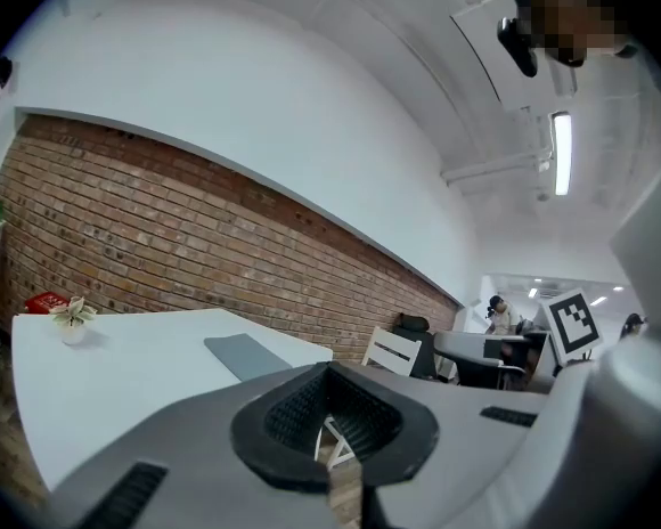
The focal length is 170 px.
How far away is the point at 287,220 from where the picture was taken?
38.35 inches

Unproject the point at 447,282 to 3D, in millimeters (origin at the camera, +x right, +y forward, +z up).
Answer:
(1484, 1956, -211)

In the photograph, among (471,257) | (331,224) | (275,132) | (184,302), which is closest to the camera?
(184,302)

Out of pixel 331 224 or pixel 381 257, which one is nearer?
pixel 331 224

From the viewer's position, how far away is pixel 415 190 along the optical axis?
4.895 feet

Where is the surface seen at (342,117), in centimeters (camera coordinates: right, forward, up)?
(9.2, 101.3, 103.1)

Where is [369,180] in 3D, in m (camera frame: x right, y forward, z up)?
(0.280, 1.149, 0.595)

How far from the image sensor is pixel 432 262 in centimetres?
168.5

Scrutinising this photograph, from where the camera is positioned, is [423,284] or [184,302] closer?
[184,302]

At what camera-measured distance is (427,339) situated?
1445mm

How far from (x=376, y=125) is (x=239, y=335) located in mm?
1710

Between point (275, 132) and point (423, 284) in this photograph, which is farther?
point (423, 284)

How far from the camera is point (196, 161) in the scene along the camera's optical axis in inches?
26.79

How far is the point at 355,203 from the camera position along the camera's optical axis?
3.528ft

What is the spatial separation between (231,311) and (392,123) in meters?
1.995

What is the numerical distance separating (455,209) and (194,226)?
9.511ft

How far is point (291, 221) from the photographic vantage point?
986 millimetres

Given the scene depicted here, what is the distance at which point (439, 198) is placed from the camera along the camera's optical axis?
1.807m

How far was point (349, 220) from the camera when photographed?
3.449ft

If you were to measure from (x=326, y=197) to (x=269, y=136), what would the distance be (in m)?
0.457

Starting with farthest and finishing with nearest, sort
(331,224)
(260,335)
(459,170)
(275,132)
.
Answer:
(459,170) > (331,224) > (275,132) > (260,335)

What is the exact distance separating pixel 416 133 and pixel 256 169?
1862mm

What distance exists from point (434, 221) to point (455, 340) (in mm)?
1934
